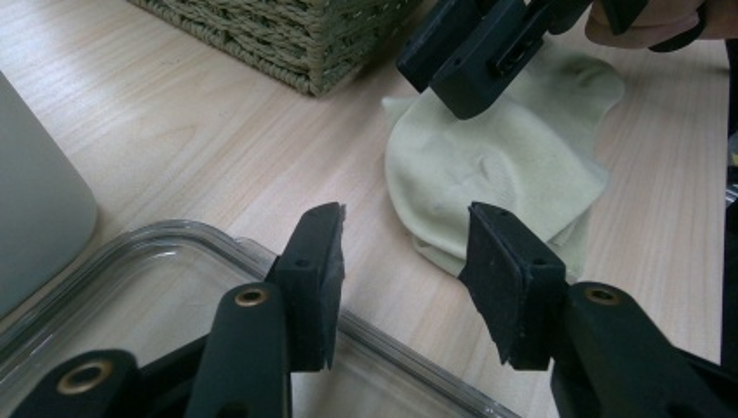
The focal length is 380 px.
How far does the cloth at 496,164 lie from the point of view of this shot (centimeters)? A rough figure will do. 15
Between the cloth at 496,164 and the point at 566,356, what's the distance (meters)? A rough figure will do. 0.10
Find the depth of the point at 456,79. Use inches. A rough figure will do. 5
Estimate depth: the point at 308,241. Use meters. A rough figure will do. 0.08
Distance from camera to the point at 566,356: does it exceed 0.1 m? no
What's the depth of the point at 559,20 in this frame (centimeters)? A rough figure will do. 13
